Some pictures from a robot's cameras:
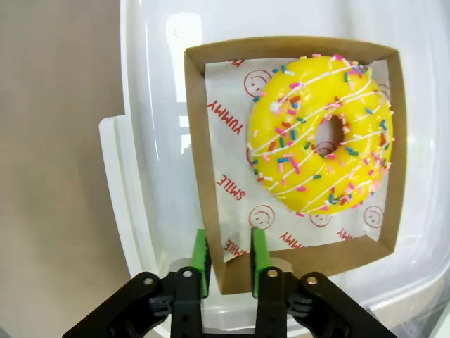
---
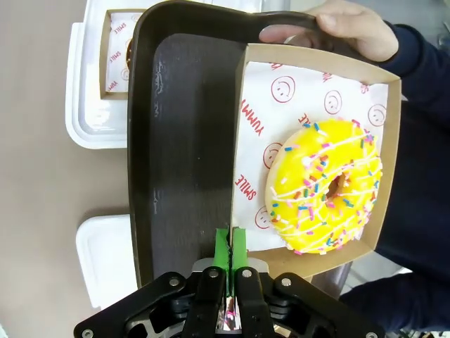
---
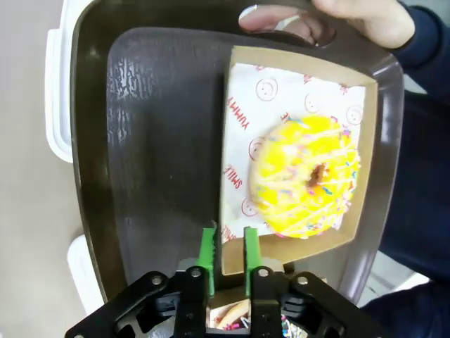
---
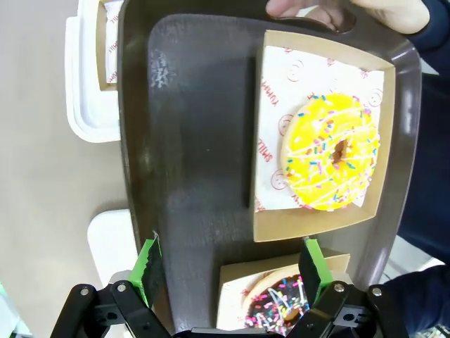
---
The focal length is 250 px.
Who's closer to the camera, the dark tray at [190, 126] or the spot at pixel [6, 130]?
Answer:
the dark tray at [190, 126]
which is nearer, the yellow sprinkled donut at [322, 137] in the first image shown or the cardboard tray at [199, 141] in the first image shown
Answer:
the cardboard tray
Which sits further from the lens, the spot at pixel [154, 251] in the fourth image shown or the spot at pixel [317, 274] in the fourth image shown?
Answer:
the spot at pixel [154, 251] in the fourth image shown
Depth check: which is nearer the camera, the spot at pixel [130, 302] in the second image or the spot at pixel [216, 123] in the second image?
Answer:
the spot at pixel [130, 302] in the second image
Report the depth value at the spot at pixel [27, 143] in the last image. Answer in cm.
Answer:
29.7 cm
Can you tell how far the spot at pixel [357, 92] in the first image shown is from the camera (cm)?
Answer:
11.8 cm
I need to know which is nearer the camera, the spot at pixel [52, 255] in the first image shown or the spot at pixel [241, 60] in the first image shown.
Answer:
the spot at pixel [241, 60] in the first image shown
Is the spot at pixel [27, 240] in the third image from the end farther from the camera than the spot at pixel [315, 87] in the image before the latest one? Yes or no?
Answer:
yes
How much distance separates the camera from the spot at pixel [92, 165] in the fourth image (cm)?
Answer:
34.1 cm
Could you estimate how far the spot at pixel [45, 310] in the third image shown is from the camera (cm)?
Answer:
34.1 cm
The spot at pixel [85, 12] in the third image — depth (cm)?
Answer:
10.4 cm
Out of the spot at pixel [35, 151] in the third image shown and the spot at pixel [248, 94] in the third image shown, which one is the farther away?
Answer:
the spot at pixel [35, 151] in the third image shown
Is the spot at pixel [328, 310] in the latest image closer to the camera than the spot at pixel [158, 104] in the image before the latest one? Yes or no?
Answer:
yes
